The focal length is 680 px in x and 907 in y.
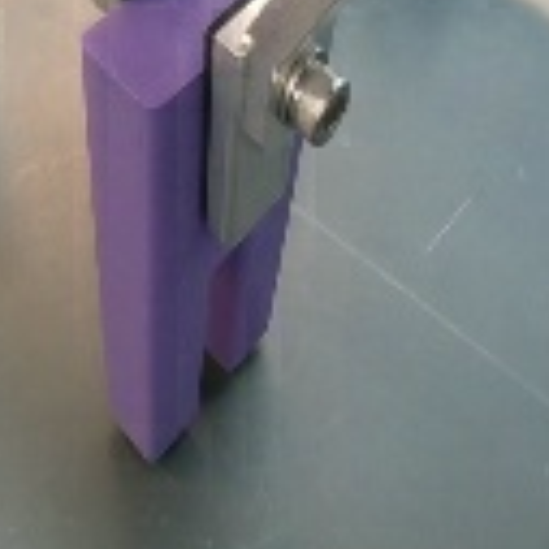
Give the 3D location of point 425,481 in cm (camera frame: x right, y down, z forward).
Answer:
(4.4, 4.6, 20.8)

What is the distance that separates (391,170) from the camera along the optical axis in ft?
0.866

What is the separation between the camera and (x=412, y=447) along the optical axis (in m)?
0.212

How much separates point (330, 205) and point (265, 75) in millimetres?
133

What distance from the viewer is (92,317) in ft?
0.697

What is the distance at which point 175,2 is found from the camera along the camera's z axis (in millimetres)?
132

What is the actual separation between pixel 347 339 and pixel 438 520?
50 mm

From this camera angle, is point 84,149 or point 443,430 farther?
point 84,149

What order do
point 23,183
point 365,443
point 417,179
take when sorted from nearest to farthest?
1. point 365,443
2. point 23,183
3. point 417,179

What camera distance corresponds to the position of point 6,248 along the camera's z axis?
21.8 cm

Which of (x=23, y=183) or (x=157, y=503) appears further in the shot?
(x=23, y=183)

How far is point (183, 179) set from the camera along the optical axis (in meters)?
0.138

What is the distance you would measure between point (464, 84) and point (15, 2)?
7.47 inches

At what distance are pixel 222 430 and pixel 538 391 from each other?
10.2 cm

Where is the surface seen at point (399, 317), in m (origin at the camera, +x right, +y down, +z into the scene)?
(0.041, 0.011, 0.233)

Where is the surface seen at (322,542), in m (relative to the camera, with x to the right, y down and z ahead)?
(0.013, 0.057, 0.194)

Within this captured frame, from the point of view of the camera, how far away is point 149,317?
0.517 ft

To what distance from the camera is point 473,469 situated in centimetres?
21.3

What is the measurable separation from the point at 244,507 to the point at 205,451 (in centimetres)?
1.7

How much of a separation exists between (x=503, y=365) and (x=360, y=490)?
0.062m

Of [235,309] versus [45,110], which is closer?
[235,309]

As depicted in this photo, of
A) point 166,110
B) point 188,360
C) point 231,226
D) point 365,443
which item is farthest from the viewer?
point 365,443

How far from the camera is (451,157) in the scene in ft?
0.894
